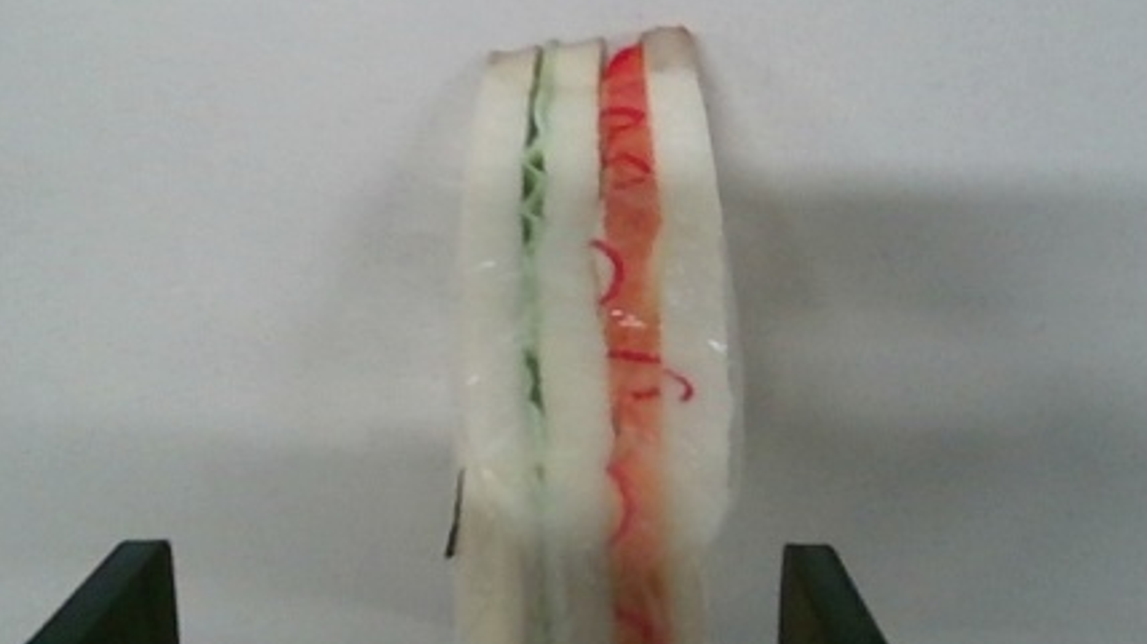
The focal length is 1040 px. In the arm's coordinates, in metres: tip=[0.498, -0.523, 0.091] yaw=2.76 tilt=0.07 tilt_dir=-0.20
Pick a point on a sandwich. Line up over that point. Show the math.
Sandwich: pixel (597, 378)
Spot straight below the gripper: (494, 529)
Offset right in the picture ≈ 0.017 m
Offset up in the picture ≈ 0.024 m
Picture right, in the arm's axes = (cos(yaw), sin(yaw)) = (cos(2.76), sin(2.76)) = (-0.928, 0.372)
Picture up, in the arm's axes = (-sin(yaw), cos(yaw)) = (-0.372, -0.928)
Move = offset right * picture right + offset up * picture up = 0.017 * (-0.928, 0.372) + 0.024 * (-0.372, -0.928) = (-0.025, -0.016) m
Goal = tip + move = (0.498, -0.523) + (-0.025, -0.016) = (0.473, -0.539) m
Length of the move = sqrt((-0.025)^2 + (-0.016)^2) = 0.030 m
Lined up before moving (within 0.02 m)? 0.030 >= 0.02, so no
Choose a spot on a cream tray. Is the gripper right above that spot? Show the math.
Cream tray: pixel (105, 108)
Spot straight below the gripper: (494, 529)
Offset right in the picture ≈ -0.102 m
Offset up in the picture ≈ 0.066 m
Picture right, in the arm's axes = (cos(yaw), sin(yaw)) = (cos(2.76), sin(2.76)) = (-0.928, 0.372)
Picture up, in the arm's axes = (-sin(yaw), cos(yaw)) = (-0.372, -0.928)
Move = offset right * picture right + offset up * picture up = -0.102 * (-0.928, 0.372) + 0.066 * (-0.372, -0.928) = (0.070, -0.099) m
Goal = tip + move = (0.498, -0.523) + (0.070, -0.099) = (0.568, -0.622) m
Length of the move = sqrt(0.070^2 + (-0.099)^2) = 0.121 m
Lined up (within 0.02 m)? 0.121 >= 0.02, so no
